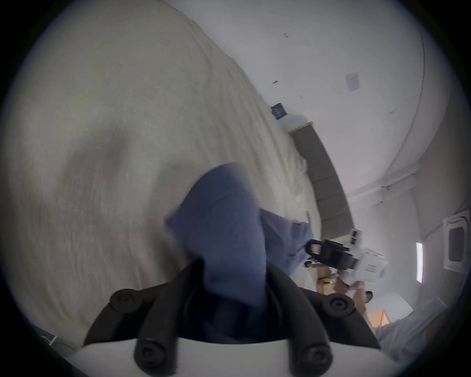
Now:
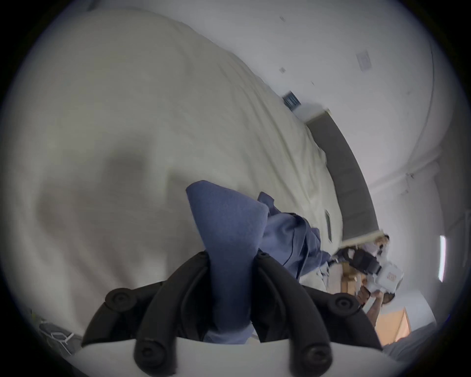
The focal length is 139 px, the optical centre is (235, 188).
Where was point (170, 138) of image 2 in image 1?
[203, 115]
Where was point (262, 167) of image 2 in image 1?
[263, 160]
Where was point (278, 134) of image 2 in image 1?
[271, 137]
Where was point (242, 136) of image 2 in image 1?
[249, 131]
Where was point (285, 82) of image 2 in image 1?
[275, 93]
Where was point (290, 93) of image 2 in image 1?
[278, 104]
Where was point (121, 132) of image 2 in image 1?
[165, 96]
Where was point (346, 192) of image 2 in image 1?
[324, 197]
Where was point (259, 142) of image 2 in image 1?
[260, 139]
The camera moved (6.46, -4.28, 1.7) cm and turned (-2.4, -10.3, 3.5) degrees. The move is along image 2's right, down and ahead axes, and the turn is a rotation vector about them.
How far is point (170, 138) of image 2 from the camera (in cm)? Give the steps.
In image 1: (203, 115)
Lens distortion: too large to triangulate
Depth ≈ 15.8 cm
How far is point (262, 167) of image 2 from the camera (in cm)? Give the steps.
In image 1: (263, 160)
Lens distortion: small
Corrected for the turn = (263, 160) rotated by (2.4, 10.3, -3.5) degrees = (289, 150)
Shift in x = 289 − 262 = 27 px
Pixels from centre = 289 − 235 = 54 px
Depth = (focal length × move right − pixels from centre × move ahead) ÷ shift = (139 × 6.46 − 54 × 1.7) ÷ 27 = (897.94 − 91.8) ÷ 27 = 806.14 ÷ 27 = 29.9 cm
